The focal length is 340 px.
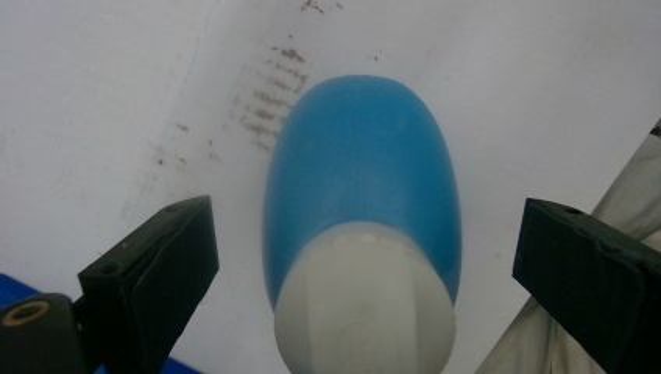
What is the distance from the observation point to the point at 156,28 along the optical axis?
0.764 ft

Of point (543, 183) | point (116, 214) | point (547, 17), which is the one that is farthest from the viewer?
point (116, 214)

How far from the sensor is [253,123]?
24.1 centimetres

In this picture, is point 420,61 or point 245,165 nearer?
point 420,61

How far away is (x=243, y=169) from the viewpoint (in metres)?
0.248

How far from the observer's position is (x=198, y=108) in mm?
242

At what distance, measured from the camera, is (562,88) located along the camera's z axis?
225mm

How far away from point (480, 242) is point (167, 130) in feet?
0.801

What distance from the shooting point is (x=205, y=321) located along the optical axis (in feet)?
0.901

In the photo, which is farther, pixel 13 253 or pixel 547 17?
pixel 13 253

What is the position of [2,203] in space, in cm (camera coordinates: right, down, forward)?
(-26.0, 1.3, 26.6)

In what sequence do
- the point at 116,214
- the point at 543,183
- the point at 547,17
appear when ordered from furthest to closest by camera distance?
the point at 116,214 > the point at 543,183 > the point at 547,17

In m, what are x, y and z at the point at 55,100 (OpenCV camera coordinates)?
(-0.203, -0.064, 0.247)

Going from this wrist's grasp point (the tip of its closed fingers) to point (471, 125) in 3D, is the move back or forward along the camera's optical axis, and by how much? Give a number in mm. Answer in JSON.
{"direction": "forward", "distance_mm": 119}

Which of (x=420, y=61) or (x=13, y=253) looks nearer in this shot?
(x=420, y=61)

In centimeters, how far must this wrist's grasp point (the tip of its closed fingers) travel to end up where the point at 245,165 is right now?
15.4

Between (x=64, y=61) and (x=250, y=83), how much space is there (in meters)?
0.136

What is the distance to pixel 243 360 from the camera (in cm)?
28.0

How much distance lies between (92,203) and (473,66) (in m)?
0.298

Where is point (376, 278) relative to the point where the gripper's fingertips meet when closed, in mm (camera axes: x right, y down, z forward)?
(-2, 8, -56)

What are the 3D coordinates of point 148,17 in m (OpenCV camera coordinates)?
(-0.126, -0.117, 0.232)

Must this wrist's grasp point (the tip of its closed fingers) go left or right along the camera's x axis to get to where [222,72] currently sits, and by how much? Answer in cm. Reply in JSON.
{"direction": "left", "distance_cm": 8.6}

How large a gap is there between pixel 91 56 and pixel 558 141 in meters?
0.334

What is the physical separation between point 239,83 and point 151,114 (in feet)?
0.228

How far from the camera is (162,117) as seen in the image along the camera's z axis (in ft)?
0.803

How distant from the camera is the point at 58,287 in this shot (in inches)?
10.93

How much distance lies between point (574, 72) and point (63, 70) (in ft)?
1.166
